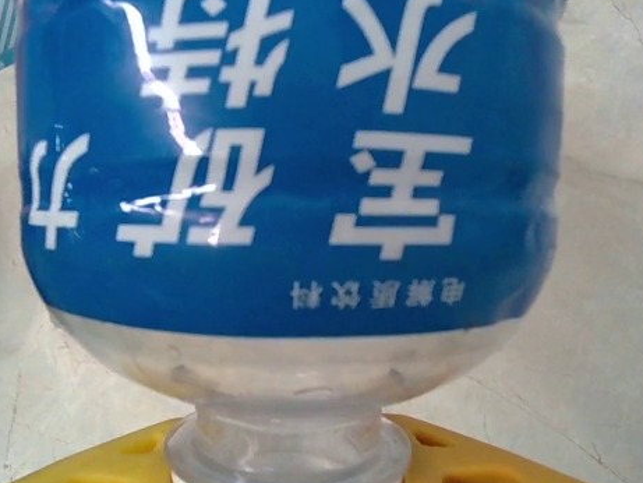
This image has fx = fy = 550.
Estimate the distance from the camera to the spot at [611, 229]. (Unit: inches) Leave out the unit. 11.3
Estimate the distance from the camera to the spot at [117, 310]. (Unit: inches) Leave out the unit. 2.2
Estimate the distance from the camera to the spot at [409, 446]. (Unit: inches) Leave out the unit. 3.1
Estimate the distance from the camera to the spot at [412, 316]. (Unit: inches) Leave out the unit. 2.2
